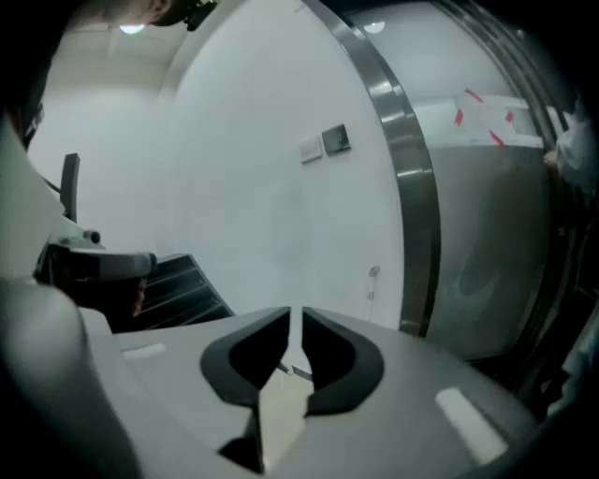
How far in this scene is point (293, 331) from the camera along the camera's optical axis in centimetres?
72.7

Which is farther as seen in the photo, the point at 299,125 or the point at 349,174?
the point at 299,125

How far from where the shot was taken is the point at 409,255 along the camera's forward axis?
358 mm

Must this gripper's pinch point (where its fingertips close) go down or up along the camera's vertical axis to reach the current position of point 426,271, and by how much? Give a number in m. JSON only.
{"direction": "down", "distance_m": 0.049}

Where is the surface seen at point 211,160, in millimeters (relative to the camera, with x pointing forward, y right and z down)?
(836, -638, -553)

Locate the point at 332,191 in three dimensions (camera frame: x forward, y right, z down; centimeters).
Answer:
(47.9, 11.4, -16.5)

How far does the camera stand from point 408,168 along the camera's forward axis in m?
0.313

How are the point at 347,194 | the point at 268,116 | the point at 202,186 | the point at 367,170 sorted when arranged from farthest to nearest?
the point at 202,186 > the point at 268,116 > the point at 347,194 > the point at 367,170

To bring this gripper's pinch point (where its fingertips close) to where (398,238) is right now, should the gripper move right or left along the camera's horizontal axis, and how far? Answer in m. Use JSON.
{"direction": "right", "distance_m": 0.308}

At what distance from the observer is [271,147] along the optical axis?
1.891ft

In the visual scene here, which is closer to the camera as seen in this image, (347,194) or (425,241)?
(425,241)

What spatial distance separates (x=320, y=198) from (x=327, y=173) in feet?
0.310

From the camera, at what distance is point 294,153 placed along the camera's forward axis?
0.529 metres

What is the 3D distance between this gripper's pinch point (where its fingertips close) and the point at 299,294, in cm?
58.1

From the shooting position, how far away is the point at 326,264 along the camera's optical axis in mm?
543

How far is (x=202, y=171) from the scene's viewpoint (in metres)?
0.918

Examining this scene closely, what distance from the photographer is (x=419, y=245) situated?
0.338m

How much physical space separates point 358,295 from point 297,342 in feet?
1.753

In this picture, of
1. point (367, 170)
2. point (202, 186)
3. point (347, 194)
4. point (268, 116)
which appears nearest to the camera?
point (367, 170)

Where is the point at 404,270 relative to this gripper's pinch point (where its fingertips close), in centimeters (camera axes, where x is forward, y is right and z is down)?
(26.9, 33.1, 5.0)

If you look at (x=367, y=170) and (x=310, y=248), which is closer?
(x=367, y=170)

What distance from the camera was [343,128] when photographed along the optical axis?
1.307 ft

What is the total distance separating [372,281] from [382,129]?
0.500 meters

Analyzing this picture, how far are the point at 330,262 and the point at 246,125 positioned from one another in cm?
82.3

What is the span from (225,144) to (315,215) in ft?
2.497

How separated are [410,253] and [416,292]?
0.448 ft

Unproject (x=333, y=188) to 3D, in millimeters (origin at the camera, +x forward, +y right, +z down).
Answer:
(475, 117, -174)
